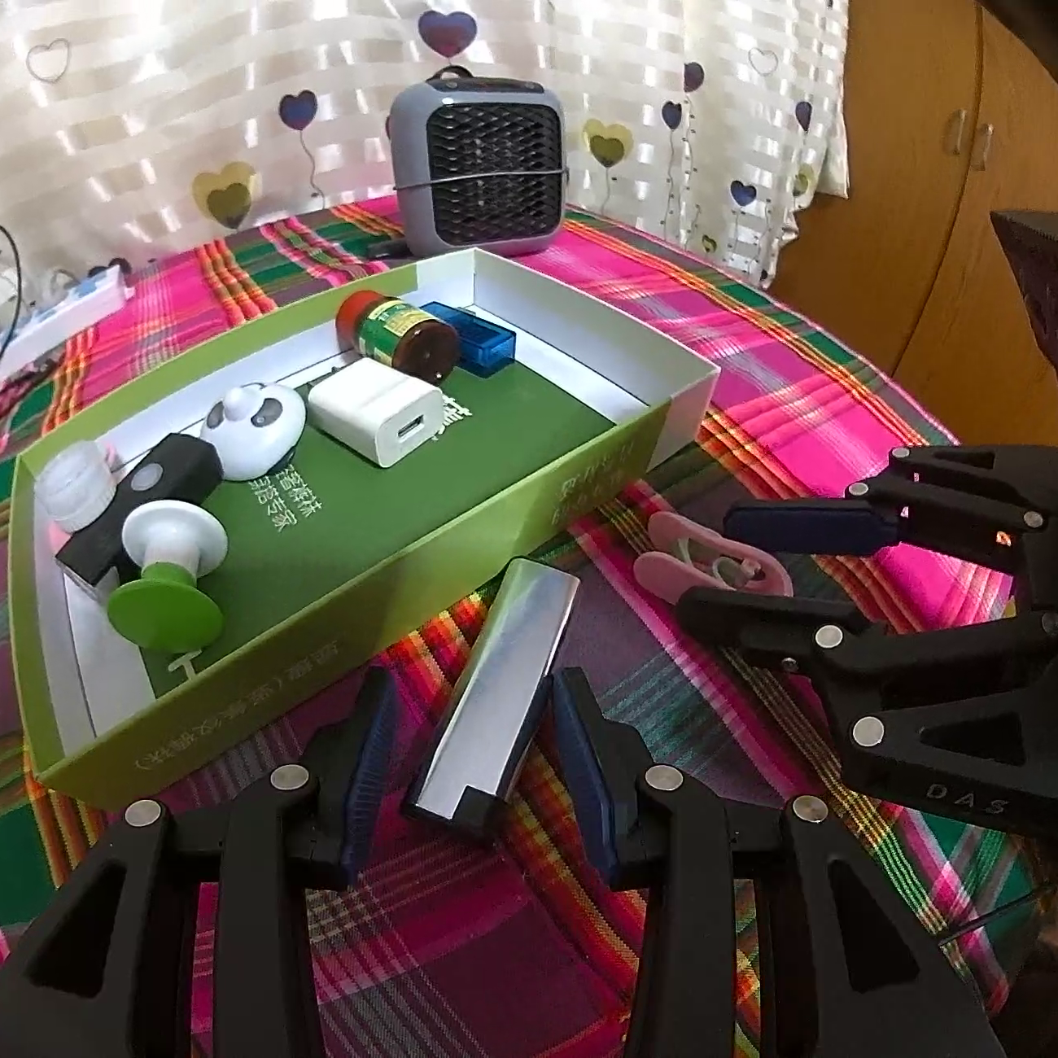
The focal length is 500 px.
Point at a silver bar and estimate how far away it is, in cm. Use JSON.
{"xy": [465, 780], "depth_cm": 10.4}
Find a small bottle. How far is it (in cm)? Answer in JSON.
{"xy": [392, 332], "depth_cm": 17.8}
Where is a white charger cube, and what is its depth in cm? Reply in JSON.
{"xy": [370, 405], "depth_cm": 16.2}
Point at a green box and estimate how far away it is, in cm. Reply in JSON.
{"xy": [601, 395], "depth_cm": 19.9}
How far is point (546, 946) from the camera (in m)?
0.087
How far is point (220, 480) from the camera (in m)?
0.165
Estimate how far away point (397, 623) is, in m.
0.126
